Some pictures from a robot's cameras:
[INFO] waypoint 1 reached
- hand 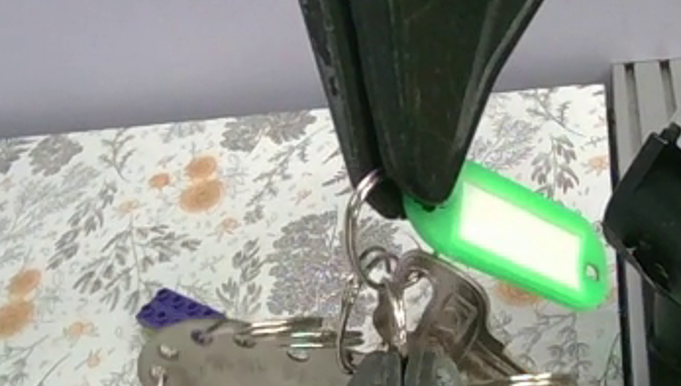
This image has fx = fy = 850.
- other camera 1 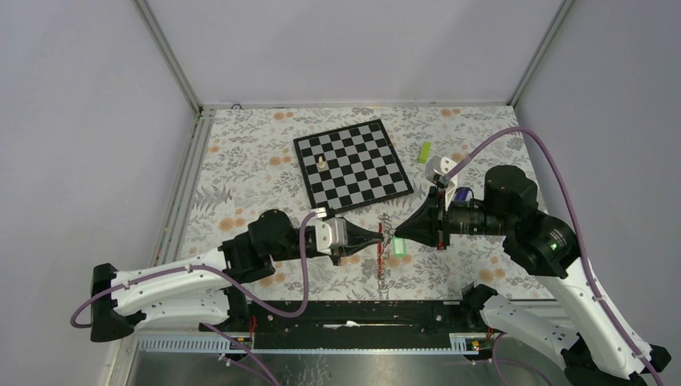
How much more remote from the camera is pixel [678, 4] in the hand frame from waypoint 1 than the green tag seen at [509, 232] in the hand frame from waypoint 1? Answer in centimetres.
53.4 centimetres
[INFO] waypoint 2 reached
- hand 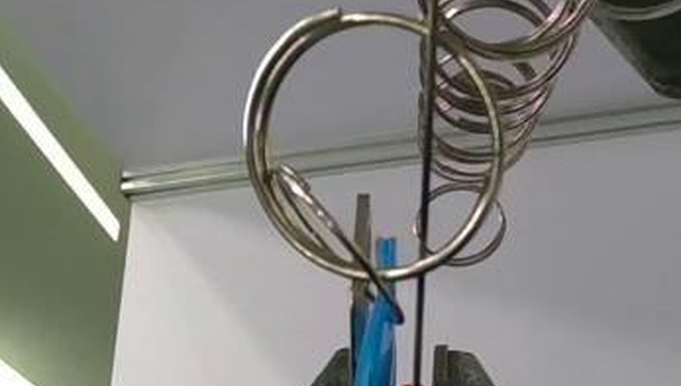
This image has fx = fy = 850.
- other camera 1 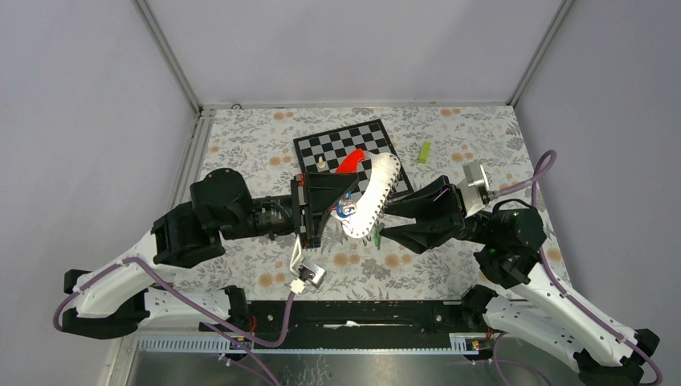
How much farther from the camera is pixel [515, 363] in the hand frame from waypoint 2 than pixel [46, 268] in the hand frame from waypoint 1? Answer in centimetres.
12.4 centimetres
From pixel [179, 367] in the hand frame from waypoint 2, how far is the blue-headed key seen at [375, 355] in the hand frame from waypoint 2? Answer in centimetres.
88.1 centimetres
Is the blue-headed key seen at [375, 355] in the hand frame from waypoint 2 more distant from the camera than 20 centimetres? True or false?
false
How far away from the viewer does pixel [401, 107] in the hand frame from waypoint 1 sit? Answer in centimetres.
14.1 centimetres
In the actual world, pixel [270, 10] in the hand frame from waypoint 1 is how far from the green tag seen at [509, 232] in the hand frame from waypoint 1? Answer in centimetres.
64.2 centimetres
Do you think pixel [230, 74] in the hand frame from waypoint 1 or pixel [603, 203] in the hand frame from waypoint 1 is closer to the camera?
pixel [603, 203] in the hand frame from waypoint 1
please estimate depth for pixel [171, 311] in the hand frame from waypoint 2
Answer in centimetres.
99.6 centimetres
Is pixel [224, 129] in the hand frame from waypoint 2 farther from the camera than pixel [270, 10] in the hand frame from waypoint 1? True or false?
true
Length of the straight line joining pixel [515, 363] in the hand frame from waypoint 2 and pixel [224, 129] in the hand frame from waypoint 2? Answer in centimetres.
43.3 centimetres
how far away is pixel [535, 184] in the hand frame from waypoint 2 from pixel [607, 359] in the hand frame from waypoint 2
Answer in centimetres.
23.3 centimetres
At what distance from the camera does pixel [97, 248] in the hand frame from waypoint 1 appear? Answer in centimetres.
72.5 centimetres
